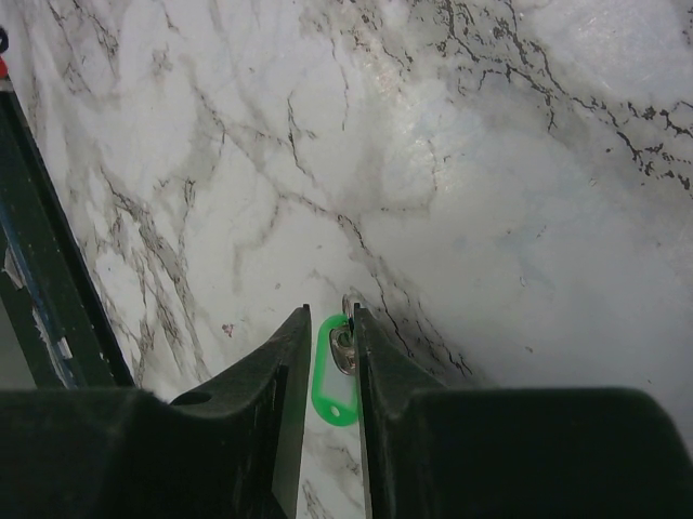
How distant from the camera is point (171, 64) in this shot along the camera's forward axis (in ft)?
0.637

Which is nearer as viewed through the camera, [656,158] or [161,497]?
[161,497]

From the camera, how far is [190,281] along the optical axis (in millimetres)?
216

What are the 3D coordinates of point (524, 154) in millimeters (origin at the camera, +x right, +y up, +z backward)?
(50, 31, -120)

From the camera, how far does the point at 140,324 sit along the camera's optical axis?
0.820 ft

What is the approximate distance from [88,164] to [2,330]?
23.4cm

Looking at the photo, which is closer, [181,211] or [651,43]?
[651,43]

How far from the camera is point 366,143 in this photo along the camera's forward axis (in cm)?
14.7

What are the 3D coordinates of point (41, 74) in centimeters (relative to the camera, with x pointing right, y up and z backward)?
(-19.1, 11.7, -26.1)

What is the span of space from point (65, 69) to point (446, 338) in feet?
0.860

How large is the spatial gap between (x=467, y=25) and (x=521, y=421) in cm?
12.3

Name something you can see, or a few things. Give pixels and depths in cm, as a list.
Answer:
- green tag [335, 389]: 17.0 cm

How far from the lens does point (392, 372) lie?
0.291 feet

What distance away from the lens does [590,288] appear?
11.7cm

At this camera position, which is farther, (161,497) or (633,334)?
(633,334)

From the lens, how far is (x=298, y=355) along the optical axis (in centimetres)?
11.9

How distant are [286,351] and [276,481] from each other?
0.094 ft

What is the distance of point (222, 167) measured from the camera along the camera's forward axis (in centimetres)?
18.8
